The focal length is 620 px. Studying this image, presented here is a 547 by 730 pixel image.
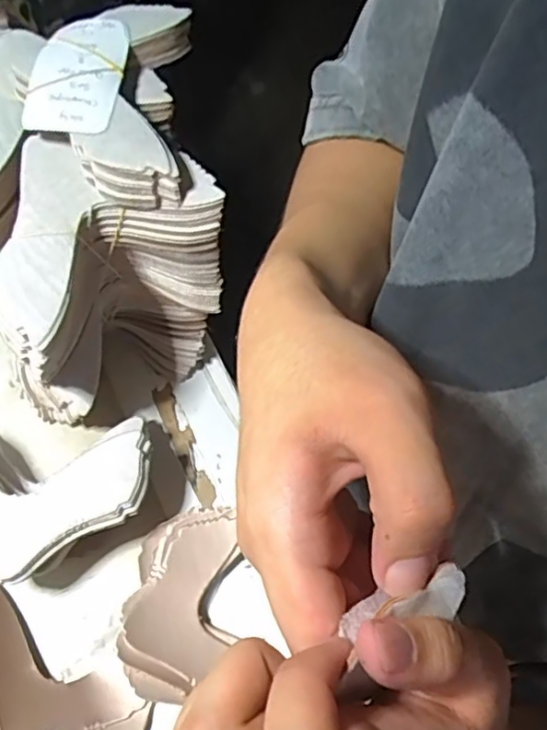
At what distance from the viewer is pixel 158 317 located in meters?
0.499

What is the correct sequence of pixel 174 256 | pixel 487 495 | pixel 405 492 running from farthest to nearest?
1. pixel 174 256
2. pixel 487 495
3. pixel 405 492

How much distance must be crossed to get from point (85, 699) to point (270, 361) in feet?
1.031

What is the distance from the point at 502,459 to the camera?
26.3cm

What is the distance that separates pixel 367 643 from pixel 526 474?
0.412 feet

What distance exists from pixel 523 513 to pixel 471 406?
48 millimetres

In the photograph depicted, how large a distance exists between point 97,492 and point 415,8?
1.020ft

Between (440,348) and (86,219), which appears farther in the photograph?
(86,219)

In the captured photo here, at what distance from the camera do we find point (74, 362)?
17.30 inches

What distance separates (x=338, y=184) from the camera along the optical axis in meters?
0.334

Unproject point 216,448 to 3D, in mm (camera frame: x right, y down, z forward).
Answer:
(-47, 71, 495)

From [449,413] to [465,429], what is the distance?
10 millimetres

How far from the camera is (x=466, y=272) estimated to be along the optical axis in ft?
0.864

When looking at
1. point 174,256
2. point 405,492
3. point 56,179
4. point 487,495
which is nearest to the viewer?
point 405,492

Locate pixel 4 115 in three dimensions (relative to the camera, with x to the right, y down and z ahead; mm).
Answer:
(-168, -149, 395)

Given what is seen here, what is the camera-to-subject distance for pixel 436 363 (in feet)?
0.933

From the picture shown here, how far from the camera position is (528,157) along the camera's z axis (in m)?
0.239

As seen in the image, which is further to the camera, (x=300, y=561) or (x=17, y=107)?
(x=17, y=107)

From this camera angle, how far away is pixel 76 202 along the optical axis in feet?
1.225

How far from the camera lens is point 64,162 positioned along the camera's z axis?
1.238 feet

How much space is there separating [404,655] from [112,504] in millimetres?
278

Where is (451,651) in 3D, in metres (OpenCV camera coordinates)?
(0.048, 0.079, 0.164)
